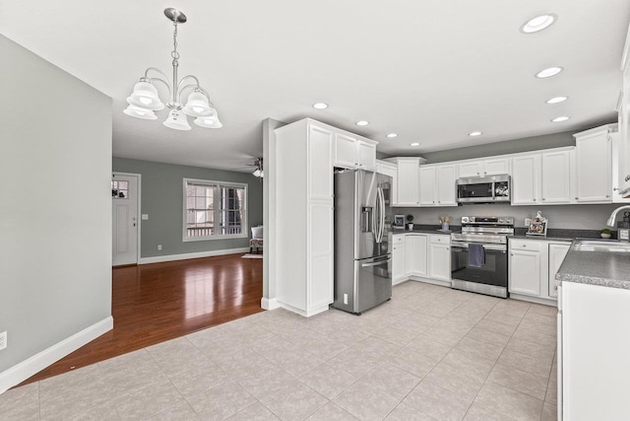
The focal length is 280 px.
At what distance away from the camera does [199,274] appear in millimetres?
5617

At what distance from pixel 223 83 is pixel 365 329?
288cm

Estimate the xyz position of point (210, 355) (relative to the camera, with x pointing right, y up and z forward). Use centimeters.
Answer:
(-92, -127, 246)

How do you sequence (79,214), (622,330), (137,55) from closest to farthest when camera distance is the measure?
(622,330) → (137,55) → (79,214)

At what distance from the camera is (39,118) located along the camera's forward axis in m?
2.24

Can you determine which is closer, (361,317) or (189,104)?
(189,104)

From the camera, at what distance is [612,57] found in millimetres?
2201

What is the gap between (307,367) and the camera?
2.27 meters

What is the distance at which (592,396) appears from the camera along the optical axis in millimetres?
1420

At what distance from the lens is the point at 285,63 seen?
2.32m

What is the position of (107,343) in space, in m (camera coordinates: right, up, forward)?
(-1.99, -1.27, 2.69)

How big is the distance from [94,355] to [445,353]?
3.10 meters

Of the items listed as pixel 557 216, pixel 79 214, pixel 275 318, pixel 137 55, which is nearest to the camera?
pixel 137 55

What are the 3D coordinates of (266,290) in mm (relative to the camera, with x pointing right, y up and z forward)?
(-635, -1038, 3656)

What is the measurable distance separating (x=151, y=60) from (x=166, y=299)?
10.5 ft

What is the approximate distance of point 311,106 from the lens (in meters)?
3.26

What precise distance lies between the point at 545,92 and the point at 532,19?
4.62 feet

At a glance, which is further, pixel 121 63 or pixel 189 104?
pixel 121 63

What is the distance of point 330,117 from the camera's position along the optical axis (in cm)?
362

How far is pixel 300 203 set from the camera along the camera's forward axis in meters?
3.37

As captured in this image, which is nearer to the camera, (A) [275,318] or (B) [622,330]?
(B) [622,330]

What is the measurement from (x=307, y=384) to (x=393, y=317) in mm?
1629

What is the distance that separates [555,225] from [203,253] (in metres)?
7.64
